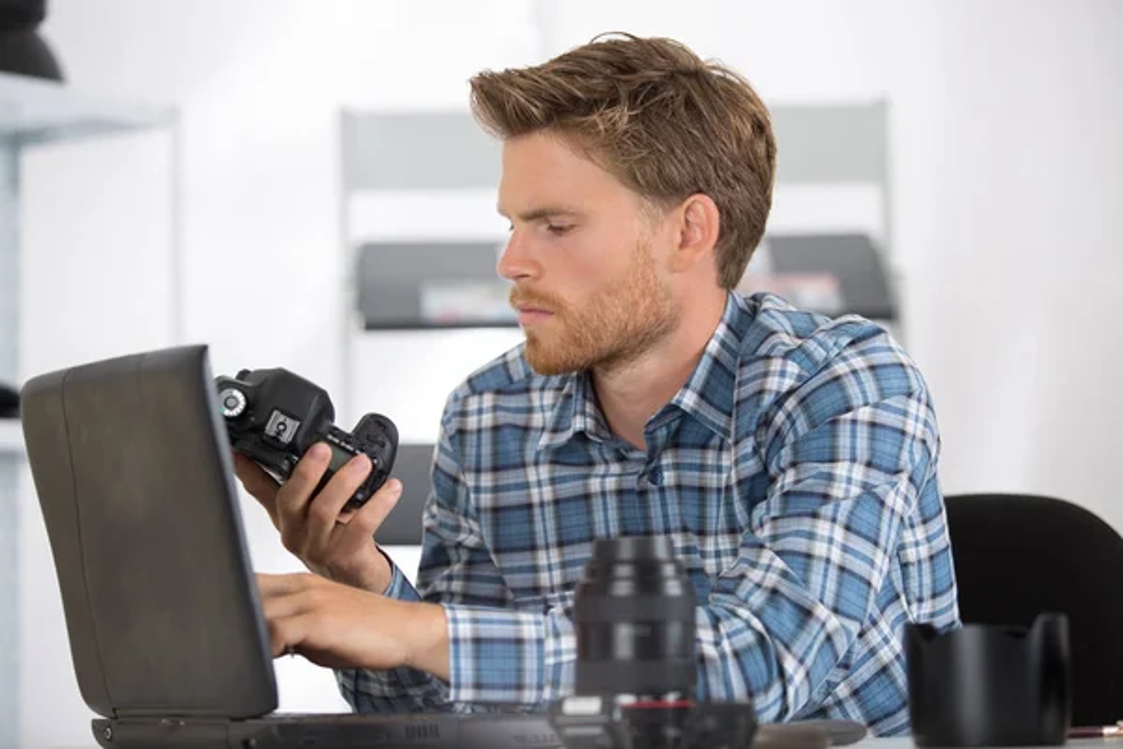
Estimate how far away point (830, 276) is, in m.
5.408
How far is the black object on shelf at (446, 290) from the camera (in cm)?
540.5
